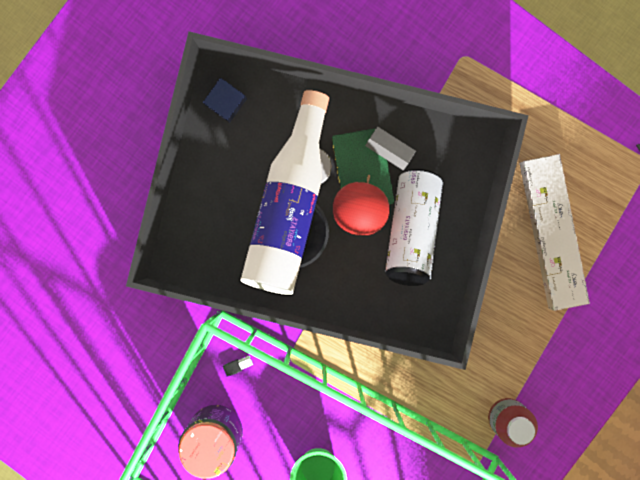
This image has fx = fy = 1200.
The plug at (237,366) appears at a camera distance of 1.48 meters.
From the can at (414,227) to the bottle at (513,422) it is 0.25 meters.
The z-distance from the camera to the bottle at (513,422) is 1.39 meters.
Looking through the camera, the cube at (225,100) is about 1.45 meters away.
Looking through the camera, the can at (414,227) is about 1.41 meters away.
